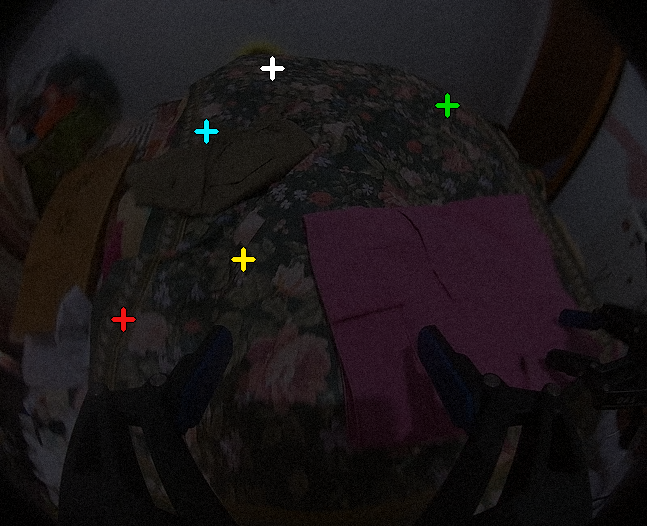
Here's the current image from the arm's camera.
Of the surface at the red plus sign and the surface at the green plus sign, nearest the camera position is the surface at the red plus sign.
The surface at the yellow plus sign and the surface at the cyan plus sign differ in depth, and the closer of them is the surface at the yellow plus sign.
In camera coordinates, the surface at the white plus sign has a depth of 48.2 cm.
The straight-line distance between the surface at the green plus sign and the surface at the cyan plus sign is 52.8 cm.
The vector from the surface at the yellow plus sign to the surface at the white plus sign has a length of 56.0 cm.
